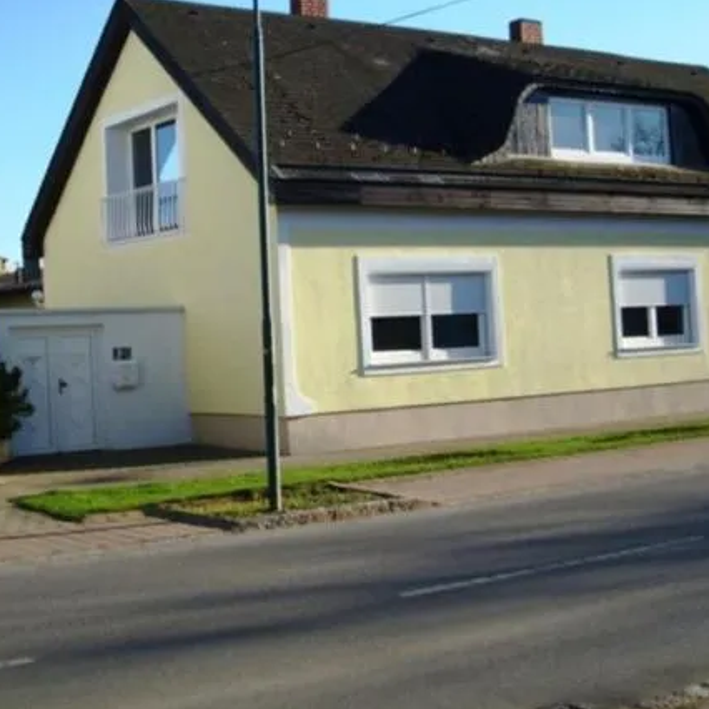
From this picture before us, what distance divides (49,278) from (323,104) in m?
8.10

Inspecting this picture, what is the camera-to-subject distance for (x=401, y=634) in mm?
8054

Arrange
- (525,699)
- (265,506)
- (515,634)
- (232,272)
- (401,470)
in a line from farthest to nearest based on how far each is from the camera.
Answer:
(232,272) → (401,470) → (265,506) → (515,634) → (525,699)

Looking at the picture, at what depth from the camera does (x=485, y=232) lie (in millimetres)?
22137

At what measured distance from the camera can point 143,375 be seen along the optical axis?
70.8ft

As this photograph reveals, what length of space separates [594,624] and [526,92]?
16.5m

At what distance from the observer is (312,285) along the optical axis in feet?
65.9

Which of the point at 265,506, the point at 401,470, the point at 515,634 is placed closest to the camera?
the point at 515,634

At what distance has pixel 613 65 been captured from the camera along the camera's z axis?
29.4 metres

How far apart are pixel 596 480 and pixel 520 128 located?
9.03 metres

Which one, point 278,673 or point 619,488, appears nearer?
point 278,673

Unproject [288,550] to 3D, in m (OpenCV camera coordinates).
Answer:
(-0.59, 1.76, 11.90)

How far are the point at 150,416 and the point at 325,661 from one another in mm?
14628

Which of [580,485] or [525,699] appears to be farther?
[580,485]

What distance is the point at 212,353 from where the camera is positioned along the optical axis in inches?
839

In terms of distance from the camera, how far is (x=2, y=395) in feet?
64.1

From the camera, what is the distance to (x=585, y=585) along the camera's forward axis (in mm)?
9360

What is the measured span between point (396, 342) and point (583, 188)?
15.4 ft

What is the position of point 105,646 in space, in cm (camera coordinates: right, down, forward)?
(-151, 178, 803)

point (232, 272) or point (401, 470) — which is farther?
point (232, 272)

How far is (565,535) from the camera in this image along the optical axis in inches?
469

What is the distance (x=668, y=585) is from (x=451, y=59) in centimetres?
1748

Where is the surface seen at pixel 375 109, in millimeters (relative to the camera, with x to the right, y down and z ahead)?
(356, -4191, 22341)
